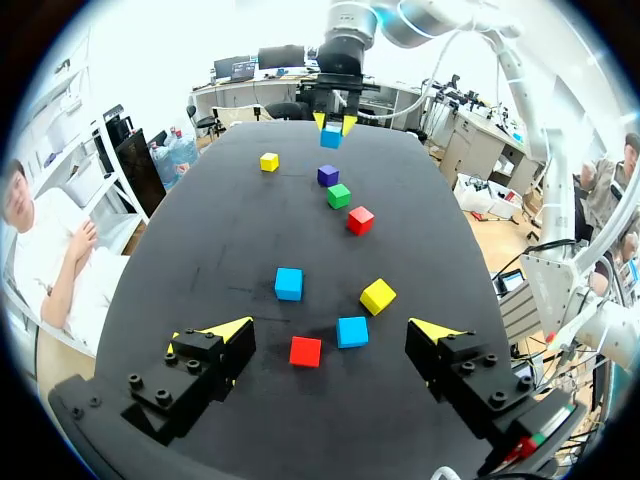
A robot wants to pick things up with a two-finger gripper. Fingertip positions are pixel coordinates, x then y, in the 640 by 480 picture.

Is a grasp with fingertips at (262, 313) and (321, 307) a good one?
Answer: No

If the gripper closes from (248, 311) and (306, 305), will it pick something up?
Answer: No

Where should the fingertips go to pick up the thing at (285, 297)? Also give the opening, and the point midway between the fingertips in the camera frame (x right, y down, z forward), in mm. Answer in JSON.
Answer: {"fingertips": [[271, 286], [309, 289]], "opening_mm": 51, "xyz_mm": [-51, 57, 266]}

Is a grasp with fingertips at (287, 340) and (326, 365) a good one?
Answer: Yes

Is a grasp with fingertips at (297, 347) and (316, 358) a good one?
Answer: No

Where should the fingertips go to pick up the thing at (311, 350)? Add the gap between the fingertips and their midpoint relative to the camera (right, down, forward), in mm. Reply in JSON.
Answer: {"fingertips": [[283, 351], [328, 356]], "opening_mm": 52, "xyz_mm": [-27, 125, 216]}

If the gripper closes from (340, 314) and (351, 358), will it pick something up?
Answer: Yes

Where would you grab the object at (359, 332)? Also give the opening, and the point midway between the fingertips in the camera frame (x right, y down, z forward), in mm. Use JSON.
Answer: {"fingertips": [[327, 336], [371, 334]], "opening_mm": 55, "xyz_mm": [24, 108, 233]}

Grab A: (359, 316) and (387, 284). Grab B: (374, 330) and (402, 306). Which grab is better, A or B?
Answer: A

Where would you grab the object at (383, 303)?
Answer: [[356, 314], [390, 285]]

